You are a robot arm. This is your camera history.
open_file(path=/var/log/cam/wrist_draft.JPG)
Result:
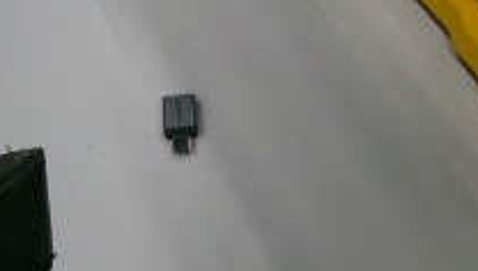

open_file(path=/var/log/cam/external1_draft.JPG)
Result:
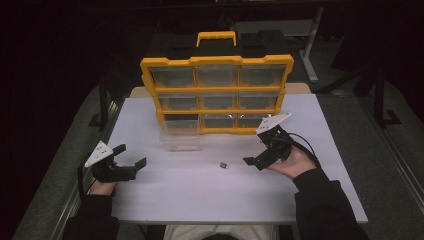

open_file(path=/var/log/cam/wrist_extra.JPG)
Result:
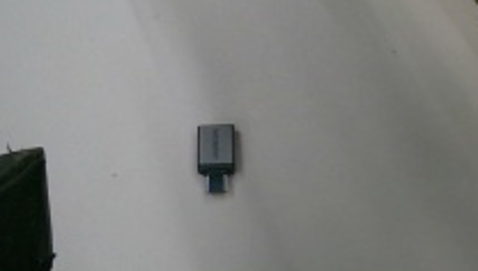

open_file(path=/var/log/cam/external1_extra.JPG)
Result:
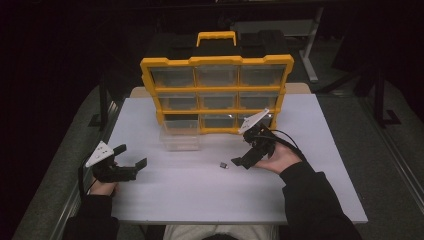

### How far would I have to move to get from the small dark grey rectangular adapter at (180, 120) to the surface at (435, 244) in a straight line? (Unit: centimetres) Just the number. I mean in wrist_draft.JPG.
11.5

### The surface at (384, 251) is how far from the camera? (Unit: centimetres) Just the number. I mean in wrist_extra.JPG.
18.3

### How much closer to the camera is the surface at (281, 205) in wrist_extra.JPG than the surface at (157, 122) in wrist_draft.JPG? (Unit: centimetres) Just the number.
3.2

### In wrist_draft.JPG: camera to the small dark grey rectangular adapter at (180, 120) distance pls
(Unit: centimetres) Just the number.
21.4

